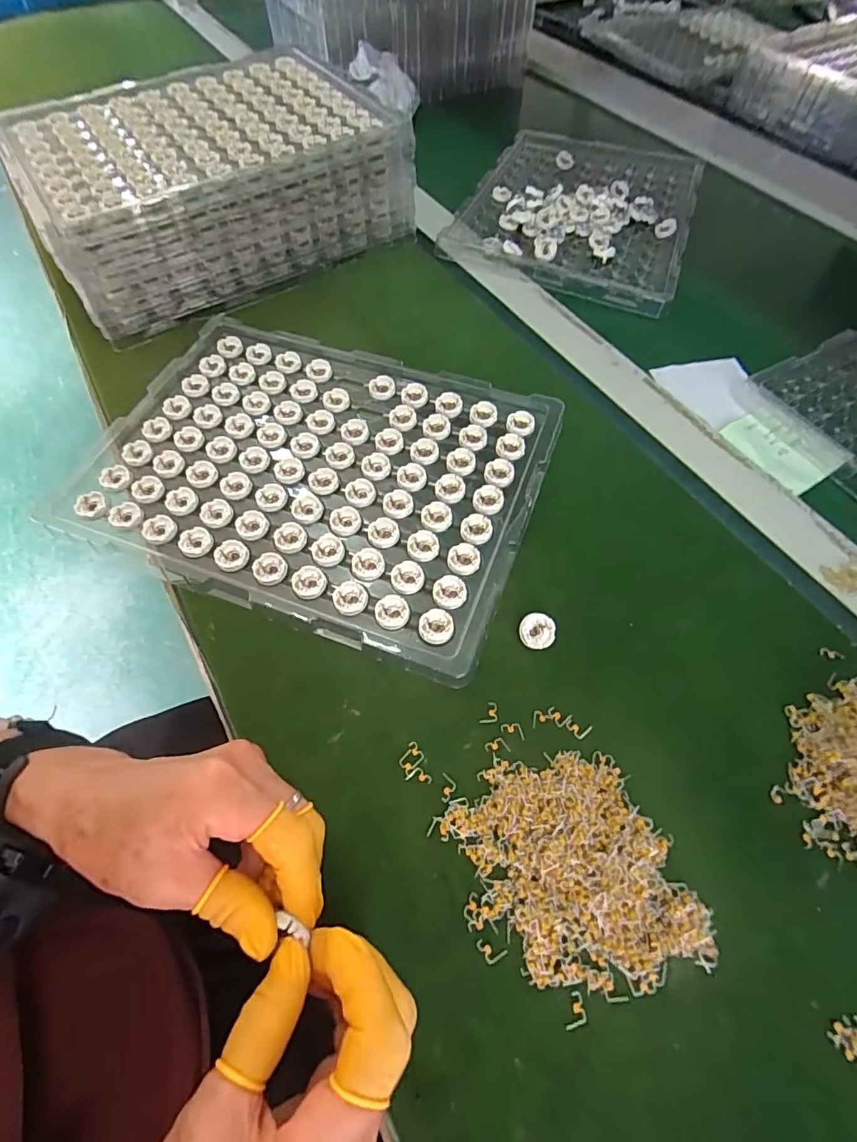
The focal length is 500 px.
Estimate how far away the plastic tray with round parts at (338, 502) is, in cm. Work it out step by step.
Edge pixels: (113, 424), (512, 568)
Real size ≈ 34.0 cm
Size in pixels = √((512 - 113)² + (568 - 424)²) = 424 px
Distance from the camera = focal length × real size / size in pixels = 500 × 34.0 / 424 = 40.1 cm
